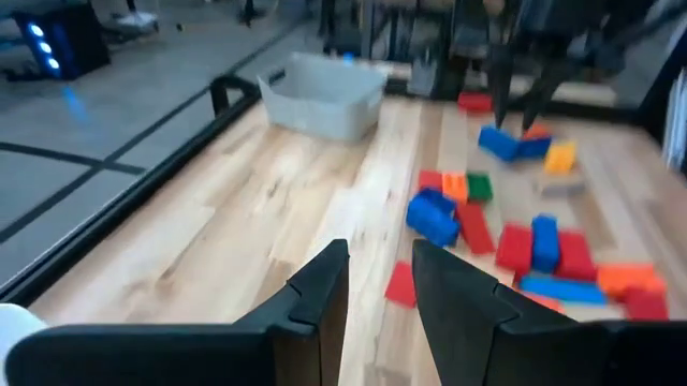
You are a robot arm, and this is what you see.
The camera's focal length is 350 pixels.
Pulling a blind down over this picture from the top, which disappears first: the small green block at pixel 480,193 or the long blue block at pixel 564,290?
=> The small green block
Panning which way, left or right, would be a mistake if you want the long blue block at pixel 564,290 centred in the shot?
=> Left
